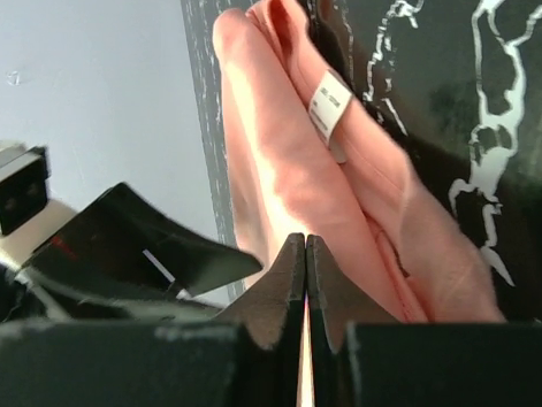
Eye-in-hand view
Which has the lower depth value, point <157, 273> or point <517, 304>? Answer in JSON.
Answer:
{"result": "point <517, 304>"}
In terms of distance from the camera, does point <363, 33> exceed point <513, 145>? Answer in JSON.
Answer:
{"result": true}
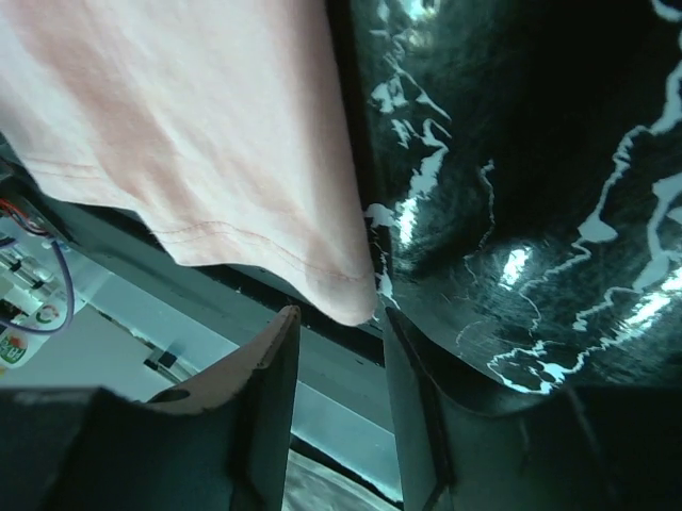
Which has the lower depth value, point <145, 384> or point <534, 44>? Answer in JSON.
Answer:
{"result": "point <534, 44>"}
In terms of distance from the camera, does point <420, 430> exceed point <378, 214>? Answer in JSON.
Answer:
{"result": false}
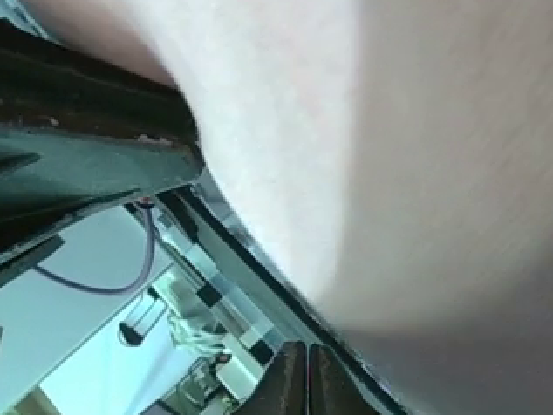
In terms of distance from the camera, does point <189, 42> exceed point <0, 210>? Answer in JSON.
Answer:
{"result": false}
